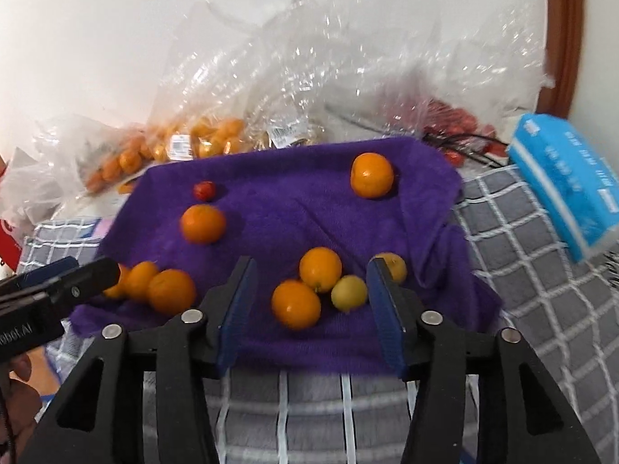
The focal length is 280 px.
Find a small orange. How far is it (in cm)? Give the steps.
Location: (320, 267)
Endpoints: (303, 255), (337, 281)
Span in the image = √((337 − 303)² + (281 − 255)²) = 43 px
True span ≈ 3.1 cm
Distance = focal length × true span / span in the image = 280 × 3.1 / 43 = 20.2 cm
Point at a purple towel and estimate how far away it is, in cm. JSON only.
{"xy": [285, 202], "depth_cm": 27.6}
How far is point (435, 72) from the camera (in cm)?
33.5
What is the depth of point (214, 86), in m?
0.341
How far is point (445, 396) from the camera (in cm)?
4.5
